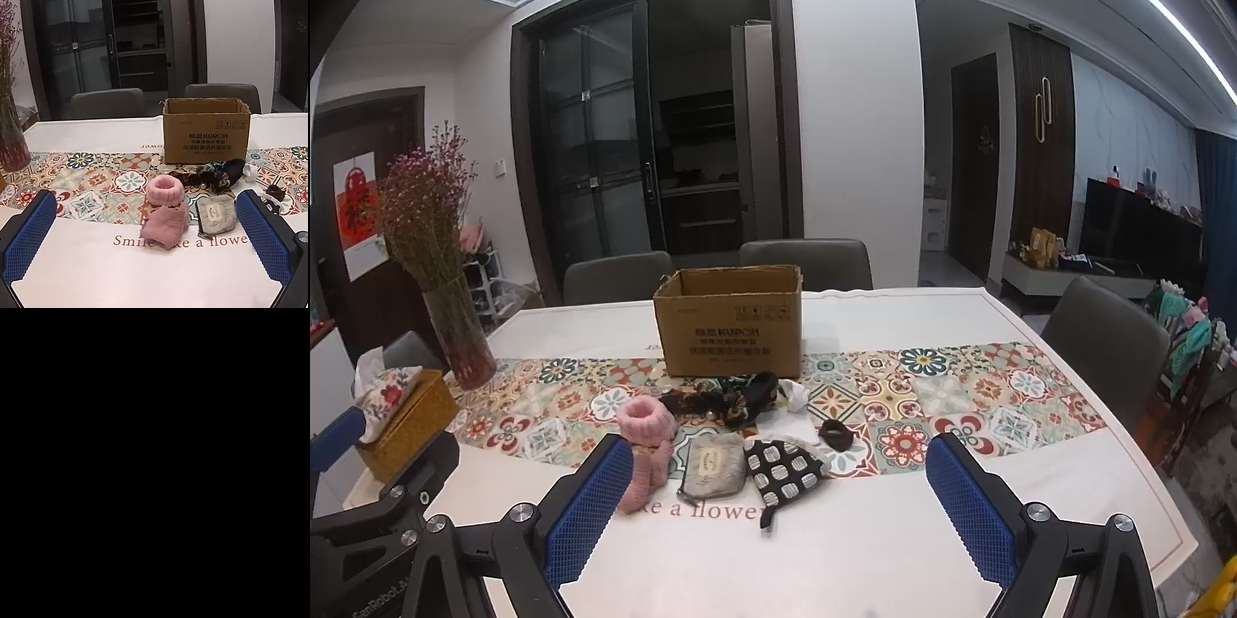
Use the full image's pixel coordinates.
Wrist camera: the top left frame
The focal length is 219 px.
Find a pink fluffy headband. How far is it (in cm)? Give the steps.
Location: (166, 190)
Edges: (146, 192), (184, 189)
Apparent size = √((184 - 146)² + (192 - 189)²) = 38 px
Real size ≈ 8.3 cm
Depth = focal length · real size / apparent size = 219 · 8.3 / 38 = 47.8 cm
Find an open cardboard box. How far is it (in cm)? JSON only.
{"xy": [205, 130], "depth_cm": 54.9}
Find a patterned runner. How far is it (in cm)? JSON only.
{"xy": [84, 175], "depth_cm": 60.1}
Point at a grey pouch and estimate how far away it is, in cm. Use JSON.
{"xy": [215, 217], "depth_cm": 40.5}
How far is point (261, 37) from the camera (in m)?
1.44
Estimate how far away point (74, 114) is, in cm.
101.7
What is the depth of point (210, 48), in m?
1.55
